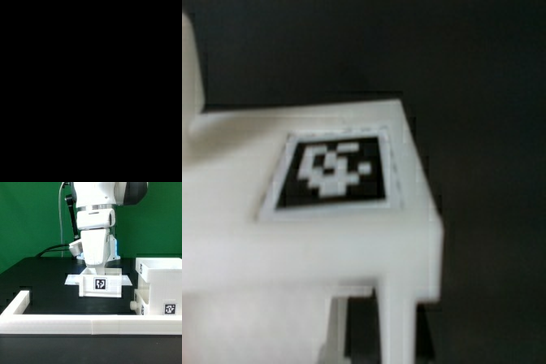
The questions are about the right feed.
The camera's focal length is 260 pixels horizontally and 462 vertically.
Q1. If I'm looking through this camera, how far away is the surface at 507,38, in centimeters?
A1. 12.2 centimeters.

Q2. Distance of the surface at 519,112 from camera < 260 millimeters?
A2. Yes.

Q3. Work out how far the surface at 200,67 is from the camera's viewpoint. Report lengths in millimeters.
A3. 131 millimeters.

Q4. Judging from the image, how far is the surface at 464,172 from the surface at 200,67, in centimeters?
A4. 14.0 centimeters.

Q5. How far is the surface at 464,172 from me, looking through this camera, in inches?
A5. 5.5 inches.

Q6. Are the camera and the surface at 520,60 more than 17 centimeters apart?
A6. No.

